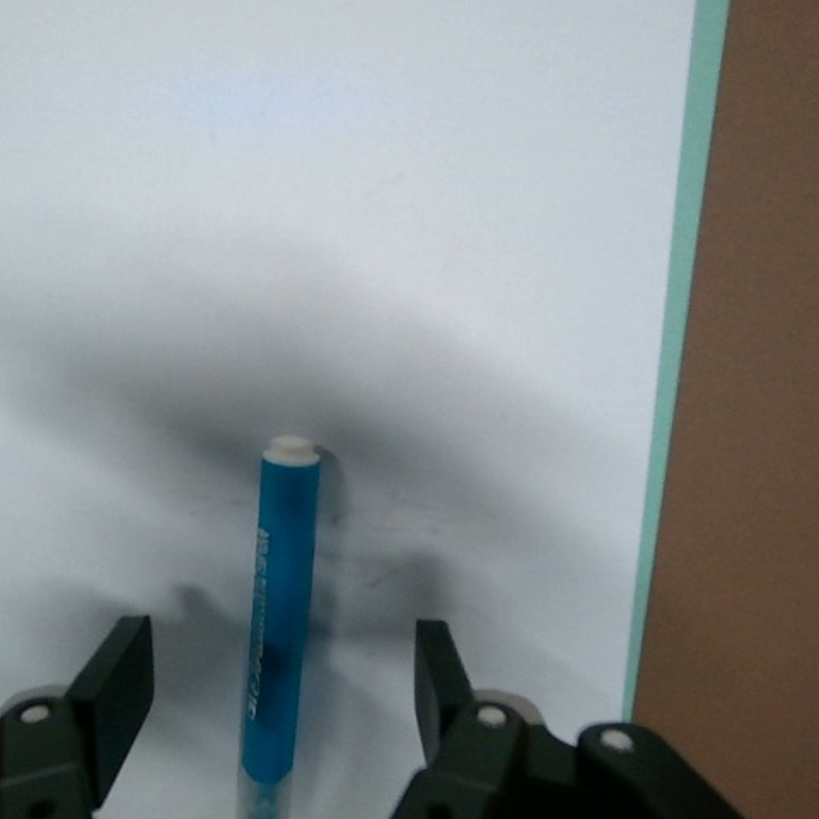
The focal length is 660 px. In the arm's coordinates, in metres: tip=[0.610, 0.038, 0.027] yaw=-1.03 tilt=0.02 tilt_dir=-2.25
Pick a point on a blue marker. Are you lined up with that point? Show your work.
Blue marker: pixel (287, 470)
Spot straight below the gripper: (290, 626)
Gap right in the image ≈ 0.000 m
Gap up in the image ≈ 0.043 m
Image right, in the arm's axes = (cos(yaw), sin(yaw)) = (cos(-1.03), sin(-1.03)) = (0.515, -0.857)
Image up, in the arm's axes = (-sin(yaw), cos(yaw)) = (0.857, 0.515)
Move = gap right · image right + gap up · image up = 0.000 · (0.515, -0.857) + 0.043 · (0.857, 0.515) = (0.037, 0.022) m
Goal = tip + move = (0.610, 0.038) + (0.037, 0.022) = (0.647, 0.060) m
Distance to move = √(0.037² + 0.022²) = 0.043 m
Lined up (within 0.02 m)? 0.043 ≥ 0.02, so no
